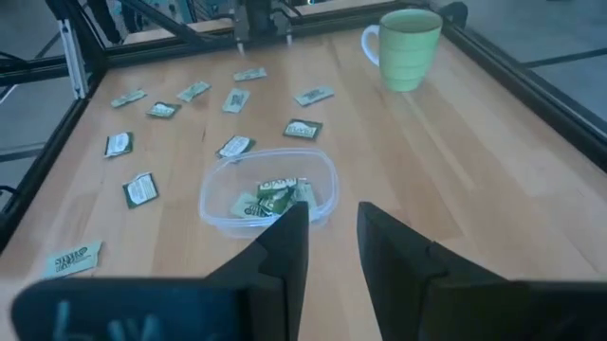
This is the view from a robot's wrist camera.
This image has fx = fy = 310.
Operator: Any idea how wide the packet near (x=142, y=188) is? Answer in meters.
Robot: About 0.039 meters
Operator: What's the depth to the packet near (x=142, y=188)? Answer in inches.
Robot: About 15.9 inches
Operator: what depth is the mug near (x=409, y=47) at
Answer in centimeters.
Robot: About 43.6 centimeters
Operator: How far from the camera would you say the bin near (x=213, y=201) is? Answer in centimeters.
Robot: About 35.1 centimeters
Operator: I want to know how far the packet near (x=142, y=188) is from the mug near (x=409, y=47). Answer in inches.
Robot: About 16.3 inches
